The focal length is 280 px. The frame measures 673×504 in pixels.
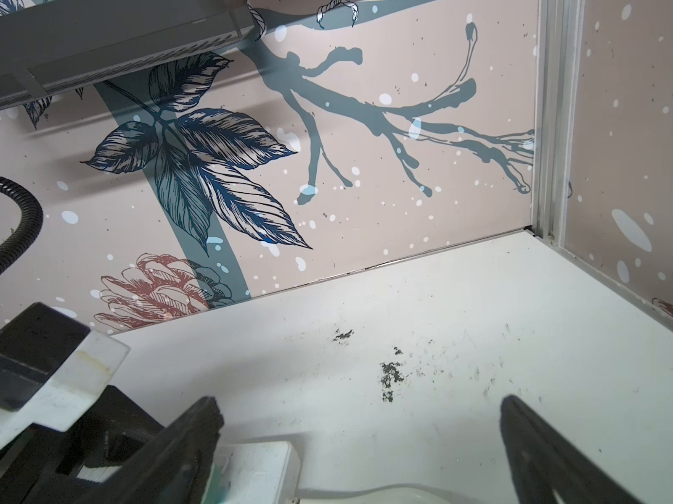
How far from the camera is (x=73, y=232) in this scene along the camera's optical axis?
53.2cm

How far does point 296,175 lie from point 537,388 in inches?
16.67

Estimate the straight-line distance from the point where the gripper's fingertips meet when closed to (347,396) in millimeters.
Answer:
229

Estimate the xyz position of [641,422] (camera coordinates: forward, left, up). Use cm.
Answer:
(20.5, -24.0, -12.6)

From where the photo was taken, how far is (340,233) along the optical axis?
1.729ft

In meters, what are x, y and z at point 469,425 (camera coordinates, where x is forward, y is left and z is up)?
(0.243, -0.118, -0.143)

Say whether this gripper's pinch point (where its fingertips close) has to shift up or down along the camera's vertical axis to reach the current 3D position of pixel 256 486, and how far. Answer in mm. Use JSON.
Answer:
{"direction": "down", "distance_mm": 119}

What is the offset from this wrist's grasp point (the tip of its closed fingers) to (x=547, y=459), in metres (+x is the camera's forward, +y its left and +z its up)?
(-0.029, -0.045, 0.001)

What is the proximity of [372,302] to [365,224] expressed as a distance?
0.151m

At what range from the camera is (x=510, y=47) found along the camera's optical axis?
0.394 m

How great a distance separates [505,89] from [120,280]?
743 mm

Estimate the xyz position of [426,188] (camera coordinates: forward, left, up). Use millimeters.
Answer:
(489, -161, 106)

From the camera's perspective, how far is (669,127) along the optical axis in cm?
26.2

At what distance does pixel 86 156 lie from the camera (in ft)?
1.579

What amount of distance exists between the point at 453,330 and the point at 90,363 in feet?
1.063

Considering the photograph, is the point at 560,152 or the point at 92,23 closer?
the point at 92,23

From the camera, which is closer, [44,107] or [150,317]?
[44,107]

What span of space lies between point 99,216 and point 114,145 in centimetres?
12.5

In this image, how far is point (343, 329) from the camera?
0.391 m

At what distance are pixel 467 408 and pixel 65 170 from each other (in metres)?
0.655

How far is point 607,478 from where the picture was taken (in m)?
0.058

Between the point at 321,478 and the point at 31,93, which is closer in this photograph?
the point at 321,478

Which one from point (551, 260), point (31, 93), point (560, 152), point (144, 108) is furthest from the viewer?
point (144, 108)

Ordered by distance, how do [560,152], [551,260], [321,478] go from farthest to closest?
[560,152], [551,260], [321,478]

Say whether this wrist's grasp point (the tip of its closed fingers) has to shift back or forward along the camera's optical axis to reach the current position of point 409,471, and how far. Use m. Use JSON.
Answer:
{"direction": "forward", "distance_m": 0.134}

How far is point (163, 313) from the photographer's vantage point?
59.3 cm

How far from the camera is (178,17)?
0.266 meters
